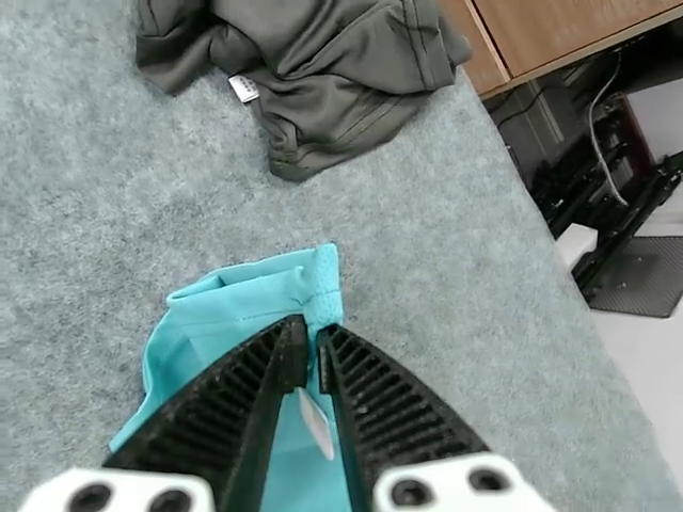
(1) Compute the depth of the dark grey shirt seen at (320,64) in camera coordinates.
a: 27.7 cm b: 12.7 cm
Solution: a
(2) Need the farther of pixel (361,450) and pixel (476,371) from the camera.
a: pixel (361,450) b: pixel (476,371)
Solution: b
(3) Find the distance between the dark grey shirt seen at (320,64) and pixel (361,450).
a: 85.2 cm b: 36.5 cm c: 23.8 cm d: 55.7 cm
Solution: c
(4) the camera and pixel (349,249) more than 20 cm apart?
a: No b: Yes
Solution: b
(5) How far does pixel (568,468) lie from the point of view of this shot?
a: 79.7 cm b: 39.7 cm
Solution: b
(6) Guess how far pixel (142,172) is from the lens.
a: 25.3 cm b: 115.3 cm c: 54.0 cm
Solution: a
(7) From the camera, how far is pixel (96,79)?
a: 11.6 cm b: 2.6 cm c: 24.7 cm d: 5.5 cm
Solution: c
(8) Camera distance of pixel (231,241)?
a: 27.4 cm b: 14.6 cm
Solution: a
